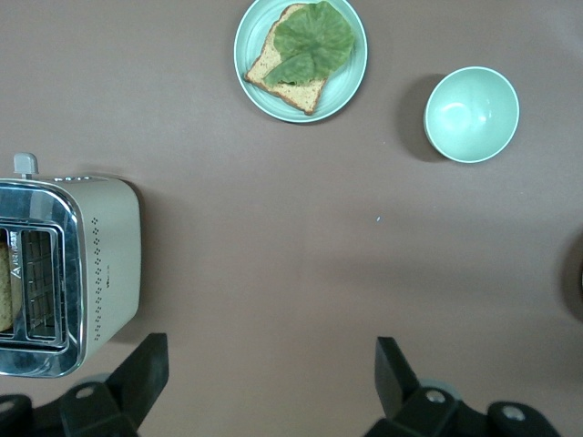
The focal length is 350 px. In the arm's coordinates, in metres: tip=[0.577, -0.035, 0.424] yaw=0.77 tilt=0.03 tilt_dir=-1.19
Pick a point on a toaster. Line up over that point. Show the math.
Toaster: at (71, 243)
Spot straight below the gripper: (291, 229)
Offset right in the picture ~ -0.259 m
Offset up in the picture ~ 0.012 m (measured parallel to the ground, though from here the point appears below the landing spot)
Picture right, in the arm's axes = (cos(yaw), sin(yaw)) = (cos(0.77), sin(0.77)) = (0.718, 0.696)
Picture up, in the arm's axes = (-sin(yaw), cos(yaw)) = (-0.696, 0.718)
Move = offset right * picture right + offset up * picture up = -0.259 * (0.718, 0.696) + 0.012 * (-0.696, 0.718) = (-0.194, -0.172) m
New position = tip + move = (0.577, -0.035) + (-0.194, -0.172) = (0.383, -0.207) m
Distance to move = sqrt((-0.194)**2 + (-0.172)**2) = 0.259 m
Lined up to begin with (within 0.02 m)? 0.259 >= 0.02, so no
